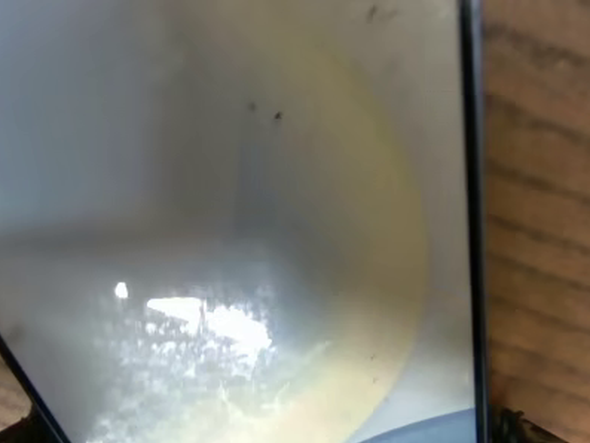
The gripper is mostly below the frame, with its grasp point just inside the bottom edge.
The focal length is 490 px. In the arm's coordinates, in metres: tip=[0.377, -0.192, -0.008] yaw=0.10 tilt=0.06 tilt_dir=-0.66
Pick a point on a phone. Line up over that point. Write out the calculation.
Phone: pixel (180, 170)
Going straight down, the gripper lands at: (274, 439)
Offset right in the image ≈ -0.014 m
Offset up in the image ≈ 0.055 m
Image right, in the arm's axes = (cos(yaw), sin(yaw)) = (cos(0.10), sin(0.10)) = (0.995, 0.100)
Image up, in the arm's axes = (-sin(yaw), cos(yaw)) = (-0.100, 0.995)
Move = offset right × image right + offset up × image up = -0.014 × (0.995, 0.100) + 0.055 × (-0.100, 0.995) = (-0.019, 0.053) m
Goal = tip + move = (0.377, -0.192) + (-0.019, 0.053) = (0.358, -0.139) m
Length of the move = √((-0.019)² + 0.053²) = 0.056 m
Lined up before the move (within 0.02 m)? 0.056 ≥ 0.02, so no
